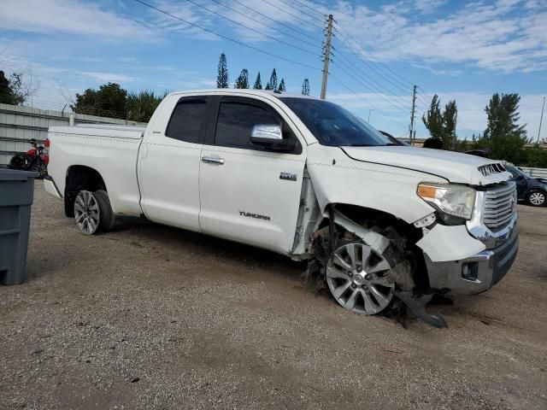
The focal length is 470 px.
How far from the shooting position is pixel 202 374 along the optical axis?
9.93 feet

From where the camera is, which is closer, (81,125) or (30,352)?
(30,352)

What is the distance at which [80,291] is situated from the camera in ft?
14.3

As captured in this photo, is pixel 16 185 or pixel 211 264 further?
pixel 211 264

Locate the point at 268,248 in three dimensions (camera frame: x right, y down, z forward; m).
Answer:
(-0.05, 0.44, 4.67)

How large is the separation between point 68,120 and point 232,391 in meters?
14.5

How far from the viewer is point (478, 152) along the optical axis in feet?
18.5

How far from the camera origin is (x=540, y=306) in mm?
4805

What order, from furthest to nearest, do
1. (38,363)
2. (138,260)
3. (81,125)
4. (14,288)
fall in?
1. (81,125)
2. (138,260)
3. (14,288)
4. (38,363)

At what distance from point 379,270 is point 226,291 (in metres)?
1.53

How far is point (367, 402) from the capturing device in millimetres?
2832

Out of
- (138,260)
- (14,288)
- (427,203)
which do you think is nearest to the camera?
(427,203)

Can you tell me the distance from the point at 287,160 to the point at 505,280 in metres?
3.28

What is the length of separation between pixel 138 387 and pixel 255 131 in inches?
97.3

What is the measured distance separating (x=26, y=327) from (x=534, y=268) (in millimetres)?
6193

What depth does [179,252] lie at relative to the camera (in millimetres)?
5957

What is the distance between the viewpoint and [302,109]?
4758 mm

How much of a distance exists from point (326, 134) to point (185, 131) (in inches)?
68.9

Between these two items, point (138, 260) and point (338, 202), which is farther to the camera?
point (138, 260)

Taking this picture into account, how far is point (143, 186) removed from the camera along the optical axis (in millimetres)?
5609

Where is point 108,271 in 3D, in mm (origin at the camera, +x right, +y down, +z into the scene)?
(-1765, 711, 5023)

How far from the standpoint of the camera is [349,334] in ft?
12.3

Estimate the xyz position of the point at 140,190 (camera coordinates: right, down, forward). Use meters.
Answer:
(-1.61, -0.17, 5.66)
